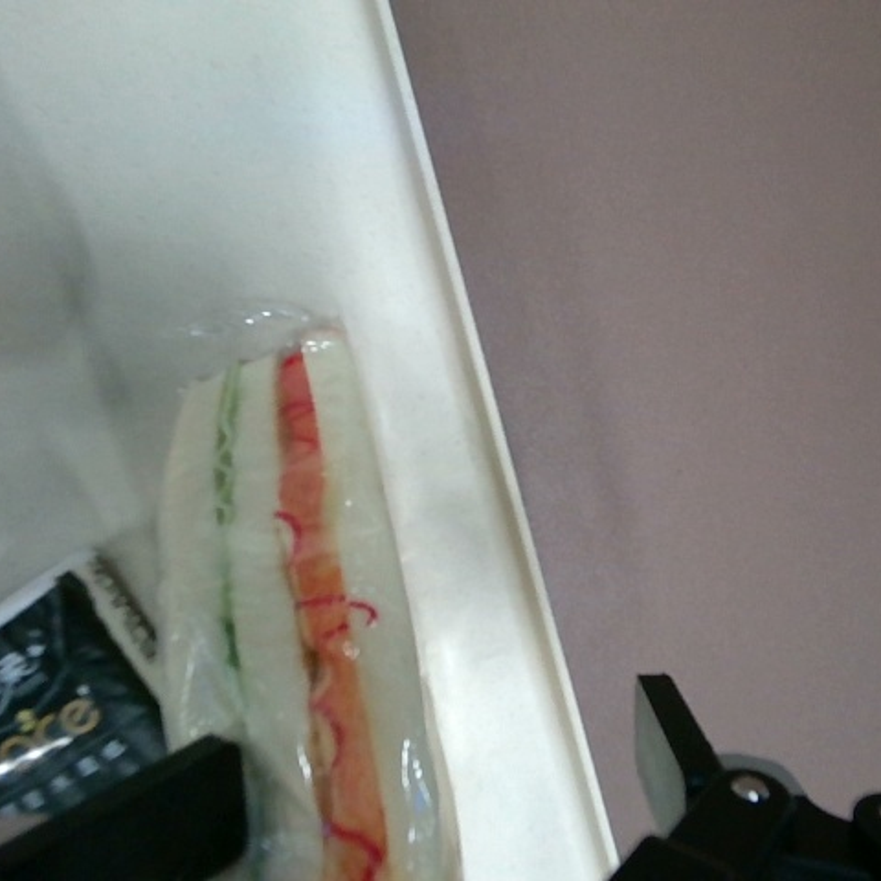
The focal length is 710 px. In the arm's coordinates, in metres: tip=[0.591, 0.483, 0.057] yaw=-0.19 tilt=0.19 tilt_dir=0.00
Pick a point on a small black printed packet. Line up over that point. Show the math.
Small black printed packet: at (21, 718)
Spot straight below the gripper: (416, 599)
Gap right in the picture: about -0.097 m
Gap up in the picture: about -0.013 m
Picture right, in the arm's axes = (cos(yaw), sin(yaw)) = (cos(-0.19), sin(-0.19)) = (0.982, -0.189)
Picture up, in the arm's axes = (-sin(yaw), cos(yaw)) = (0.189, 0.982)
Move = gap right * picture right + gap up * picture up = -0.097 * (0.982, -0.189) + (-0.013) * (0.189, 0.982) = (-0.098, 0.006) m
New position = tip + move = (0.591, 0.483) + (-0.098, 0.006) = (0.493, 0.489) m
Length of the move = sqrt((-0.098)^2 + 0.006^2) = 0.098 m
Lined up before the move (within 0.02 m)? 0.098 >= 0.02, so no
